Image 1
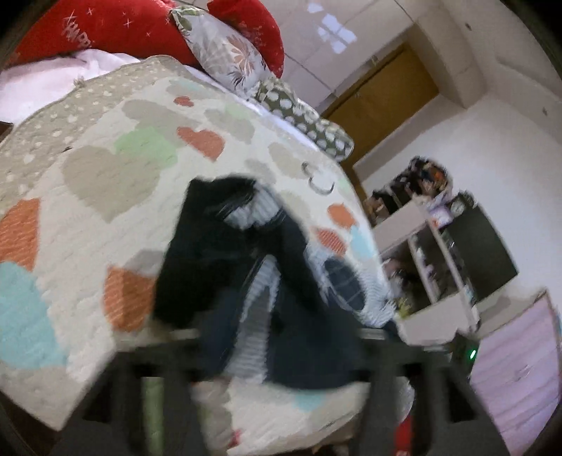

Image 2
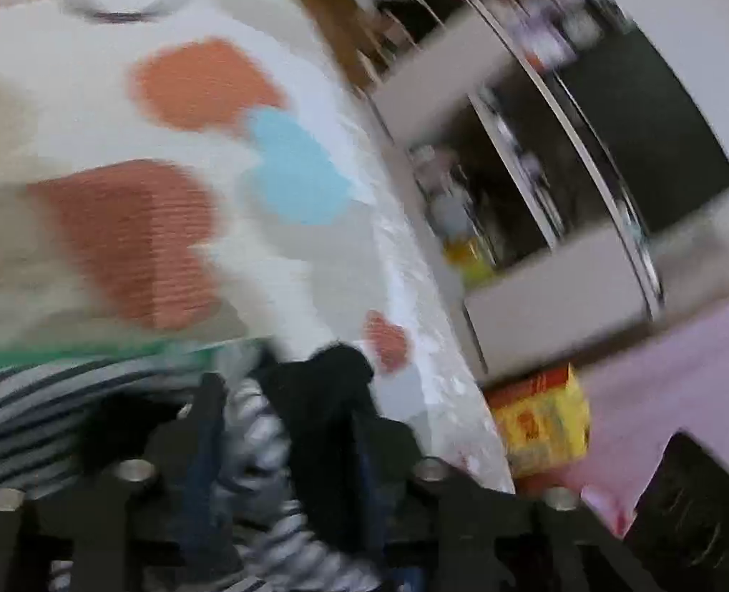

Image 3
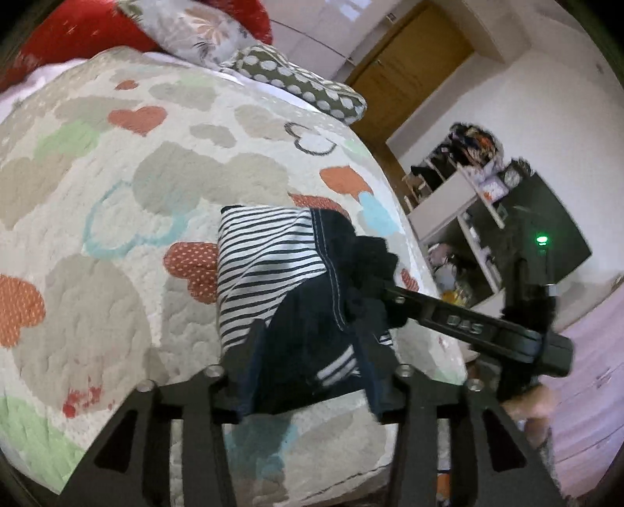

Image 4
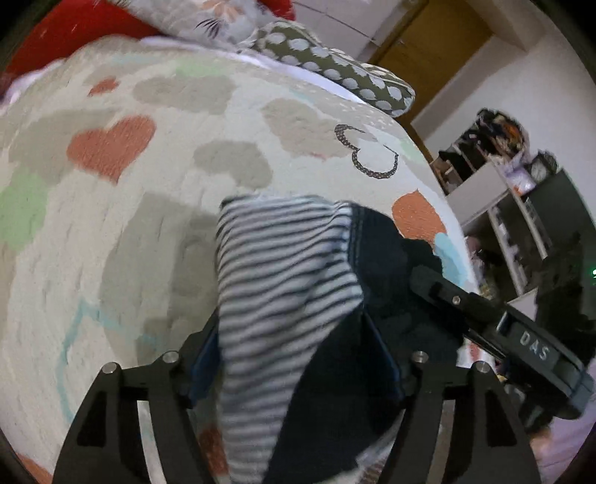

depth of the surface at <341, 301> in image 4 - 0.1 m
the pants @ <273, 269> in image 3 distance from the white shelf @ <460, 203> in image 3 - 1.6 m
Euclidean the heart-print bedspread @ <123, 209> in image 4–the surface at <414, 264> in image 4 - 0.2 m
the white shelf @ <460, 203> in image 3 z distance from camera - 1.3 m
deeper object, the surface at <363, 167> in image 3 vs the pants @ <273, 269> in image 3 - the surface at <363, 167> in image 3
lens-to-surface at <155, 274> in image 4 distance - 0.1 m
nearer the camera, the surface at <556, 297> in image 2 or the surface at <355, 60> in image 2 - the surface at <556, 297> in image 2
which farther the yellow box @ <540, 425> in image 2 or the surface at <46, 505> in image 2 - the yellow box @ <540, 425> in image 2
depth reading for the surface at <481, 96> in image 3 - 1.6 m
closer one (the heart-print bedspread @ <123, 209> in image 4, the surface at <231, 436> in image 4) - the surface at <231, 436> in image 4
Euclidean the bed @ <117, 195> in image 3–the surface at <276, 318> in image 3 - 0.2 m
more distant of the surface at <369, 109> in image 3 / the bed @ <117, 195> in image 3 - the surface at <369, 109> in image 3
